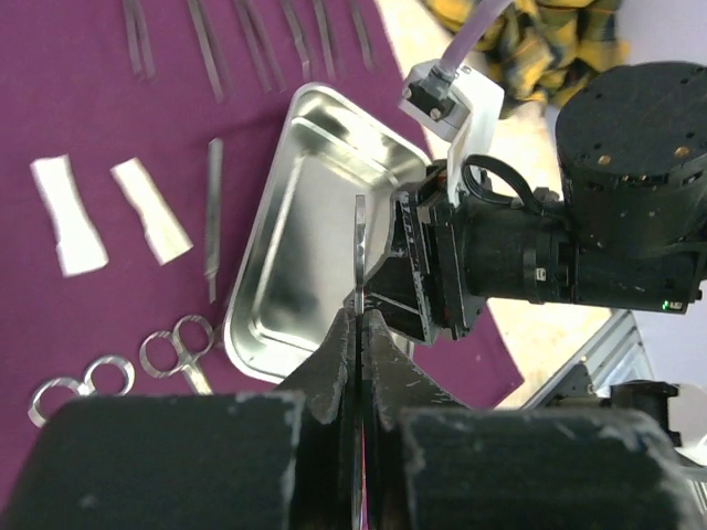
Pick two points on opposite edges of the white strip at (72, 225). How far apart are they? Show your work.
Real size ≈ 7.4 cm
Opposite edges: (52, 158), (87, 272)
Apparent size = √((87 − 52)² + (272 − 158)²) = 119 px
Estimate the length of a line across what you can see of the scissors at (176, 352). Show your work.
Real size ≈ 4.0 cm
Opposite edges: (139, 351), (202, 354)
Apparent size = √((202 − 139)² + (354 − 351)²) = 63 px
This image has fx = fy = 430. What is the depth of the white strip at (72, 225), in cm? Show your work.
Distance from the camera = focal length × real size ÷ apparent size = 430 × 7.4 ÷ 119 = 26.7 cm
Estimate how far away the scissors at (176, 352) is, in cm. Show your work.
Distance from the camera = focal length × real size ÷ apparent size = 430 × 4.0 ÷ 63 = 27.3 cm
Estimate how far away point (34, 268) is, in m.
0.252
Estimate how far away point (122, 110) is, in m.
0.298
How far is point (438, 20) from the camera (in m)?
0.559
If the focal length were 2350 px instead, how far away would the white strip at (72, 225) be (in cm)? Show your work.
Distance from the camera = focal length × real size ÷ apparent size = 2350 × 7.4 ÷ 119 = 146.1 cm
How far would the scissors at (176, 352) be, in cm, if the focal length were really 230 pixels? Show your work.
Distance from the camera = focal length × real size ÷ apparent size = 230 × 4.0 ÷ 63 = 14.6 cm
